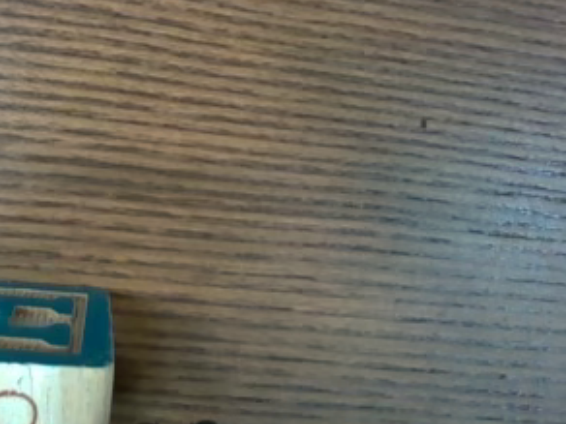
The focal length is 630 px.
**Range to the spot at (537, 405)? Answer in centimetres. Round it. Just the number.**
13

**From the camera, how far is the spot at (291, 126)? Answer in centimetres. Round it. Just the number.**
10

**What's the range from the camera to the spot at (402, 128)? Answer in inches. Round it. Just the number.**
4

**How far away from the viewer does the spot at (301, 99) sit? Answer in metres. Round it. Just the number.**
0.10

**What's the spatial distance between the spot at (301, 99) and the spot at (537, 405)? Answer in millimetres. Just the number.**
76

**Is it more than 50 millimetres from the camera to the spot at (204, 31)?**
yes

